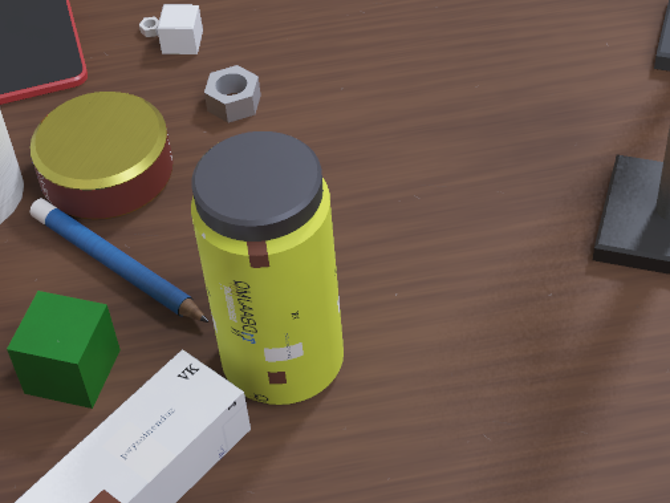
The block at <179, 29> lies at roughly 0.954 m from the camera.
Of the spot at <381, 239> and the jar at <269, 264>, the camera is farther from the spot at <381, 239>.
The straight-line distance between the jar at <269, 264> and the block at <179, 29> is 0.321 m.
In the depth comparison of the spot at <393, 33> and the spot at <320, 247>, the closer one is the spot at <320, 247>.
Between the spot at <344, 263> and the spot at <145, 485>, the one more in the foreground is the spot at <145, 485>.
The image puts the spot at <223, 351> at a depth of 0.760 m.
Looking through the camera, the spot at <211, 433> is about 0.735 m away.
